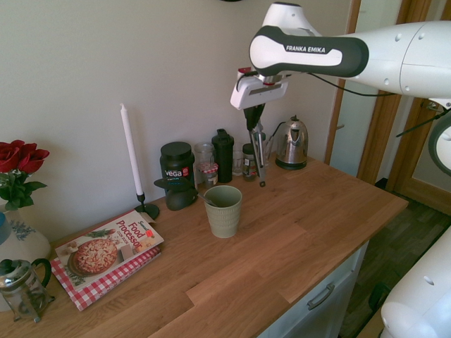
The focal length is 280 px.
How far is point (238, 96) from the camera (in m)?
0.73
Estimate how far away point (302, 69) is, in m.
0.53
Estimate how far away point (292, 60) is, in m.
0.54
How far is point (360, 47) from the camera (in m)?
0.45
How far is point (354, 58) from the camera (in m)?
0.45
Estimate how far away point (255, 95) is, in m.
0.76
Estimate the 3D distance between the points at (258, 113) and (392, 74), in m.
0.42
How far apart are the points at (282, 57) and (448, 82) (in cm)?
27.3
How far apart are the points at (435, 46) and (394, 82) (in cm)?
7.5
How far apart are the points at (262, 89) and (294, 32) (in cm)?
19.3
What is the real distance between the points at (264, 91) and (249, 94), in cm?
6.0
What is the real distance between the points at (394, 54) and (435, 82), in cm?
7.3
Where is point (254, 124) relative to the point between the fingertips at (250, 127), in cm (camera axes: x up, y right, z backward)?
0.8, 0.9, 2.1
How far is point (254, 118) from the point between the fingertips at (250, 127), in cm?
4.6
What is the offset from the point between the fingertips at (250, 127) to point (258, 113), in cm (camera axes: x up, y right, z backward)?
3.8, 1.9, 4.4
